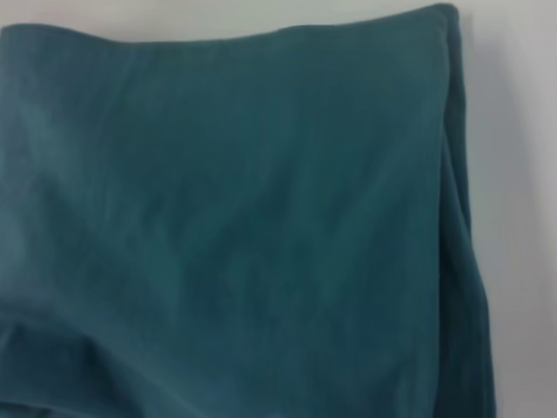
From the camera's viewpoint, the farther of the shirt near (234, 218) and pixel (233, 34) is pixel (233, 34).
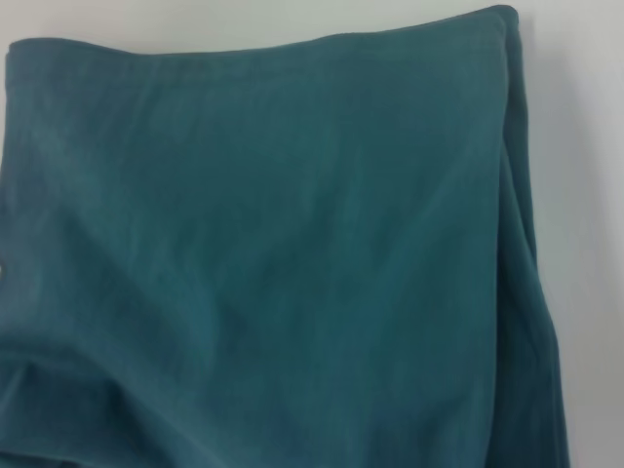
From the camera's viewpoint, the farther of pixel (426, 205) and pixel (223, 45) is pixel (223, 45).
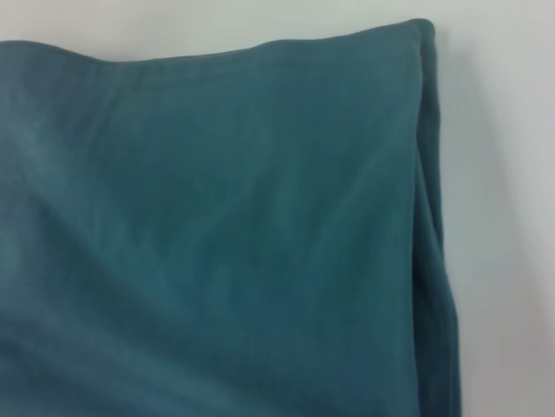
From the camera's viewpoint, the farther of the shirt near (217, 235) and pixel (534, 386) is the shirt near (217, 235).
